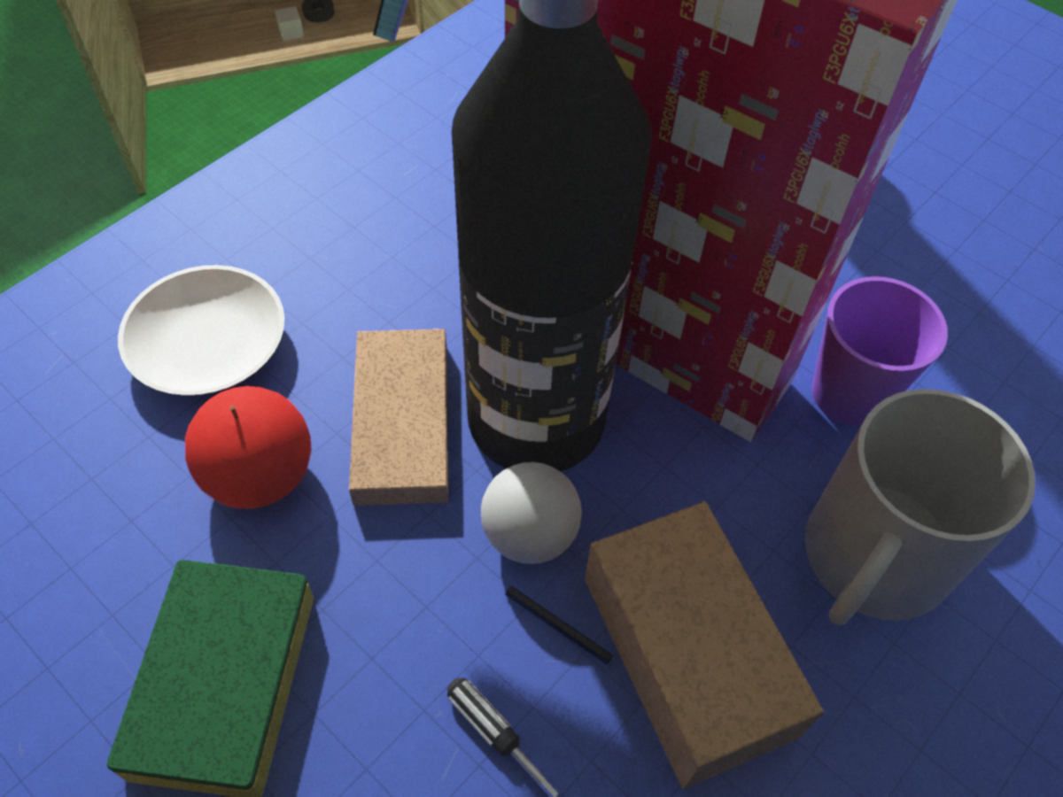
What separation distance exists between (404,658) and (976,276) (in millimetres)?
475

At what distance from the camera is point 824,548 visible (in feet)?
1.816

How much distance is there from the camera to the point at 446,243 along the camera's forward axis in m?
0.706

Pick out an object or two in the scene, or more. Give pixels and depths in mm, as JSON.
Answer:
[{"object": "cup", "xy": [879, 336], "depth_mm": 627}, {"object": "bowl", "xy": [201, 329], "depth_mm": 654}]

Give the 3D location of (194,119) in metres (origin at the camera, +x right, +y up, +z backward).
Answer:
(-0.684, 0.567, -2.010)

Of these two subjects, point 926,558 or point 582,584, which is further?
point 582,584

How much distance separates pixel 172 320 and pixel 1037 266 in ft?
1.979

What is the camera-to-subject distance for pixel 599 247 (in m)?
0.443

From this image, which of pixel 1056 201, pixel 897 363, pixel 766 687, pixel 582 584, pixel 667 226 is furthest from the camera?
pixel 1056 201

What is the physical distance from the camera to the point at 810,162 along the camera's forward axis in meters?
0.442

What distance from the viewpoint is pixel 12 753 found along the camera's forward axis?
508 mm

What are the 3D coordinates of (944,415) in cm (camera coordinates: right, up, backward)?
(22.1, -0.9, -53.1)

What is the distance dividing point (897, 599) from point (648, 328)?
208 mm

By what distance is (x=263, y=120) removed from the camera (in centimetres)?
201.3

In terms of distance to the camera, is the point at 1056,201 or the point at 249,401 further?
the point at 1056,201

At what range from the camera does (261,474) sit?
545mm

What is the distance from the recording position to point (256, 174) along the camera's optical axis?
740 mm

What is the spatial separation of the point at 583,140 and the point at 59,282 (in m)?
0.443
